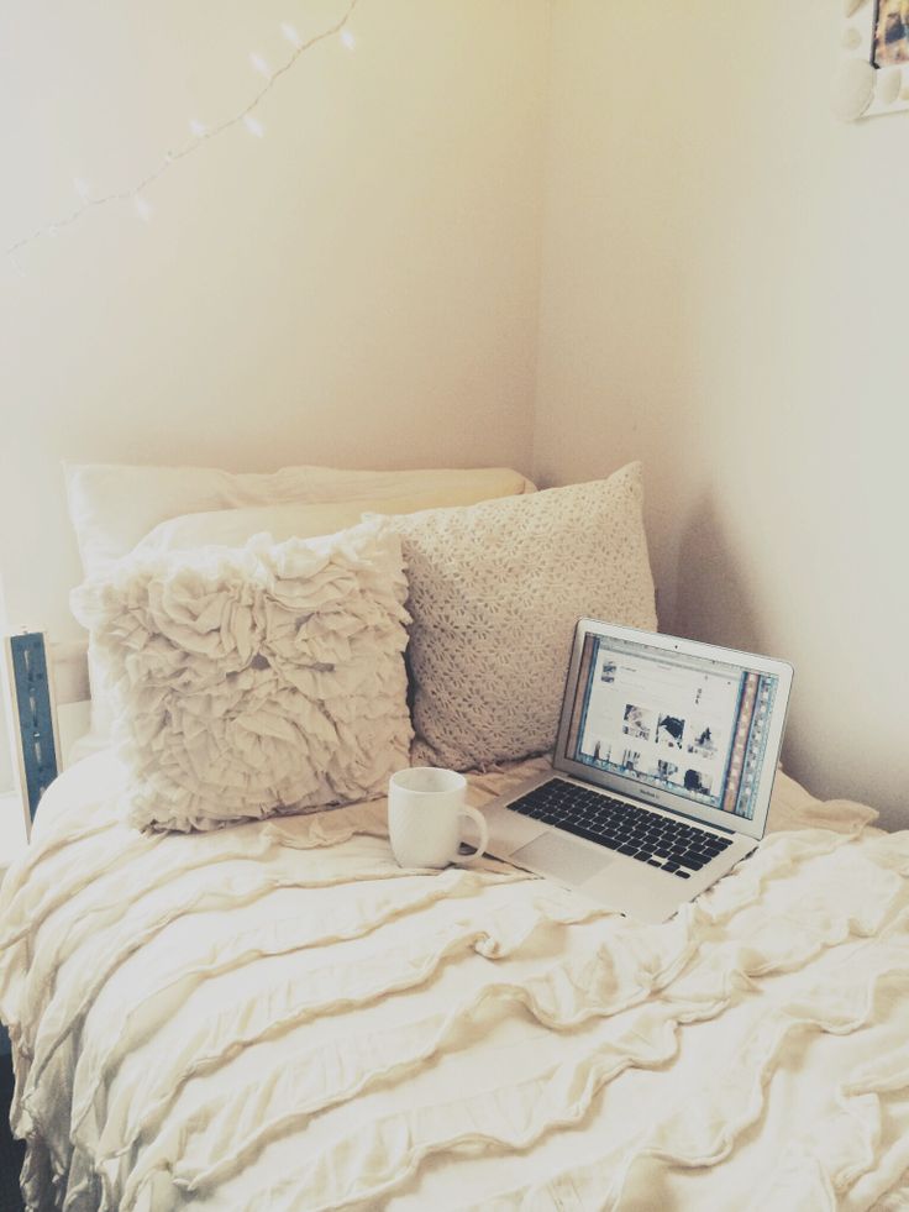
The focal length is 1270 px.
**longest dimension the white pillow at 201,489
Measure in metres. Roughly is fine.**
0.61 m

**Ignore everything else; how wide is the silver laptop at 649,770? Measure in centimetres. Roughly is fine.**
34 cm

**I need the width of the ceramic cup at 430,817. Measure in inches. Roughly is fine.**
4 in

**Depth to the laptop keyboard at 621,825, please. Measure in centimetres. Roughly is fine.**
148 cm

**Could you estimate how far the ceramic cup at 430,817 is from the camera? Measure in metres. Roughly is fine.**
1.35 m

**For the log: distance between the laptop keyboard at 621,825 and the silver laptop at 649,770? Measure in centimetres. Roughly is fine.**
9 cm

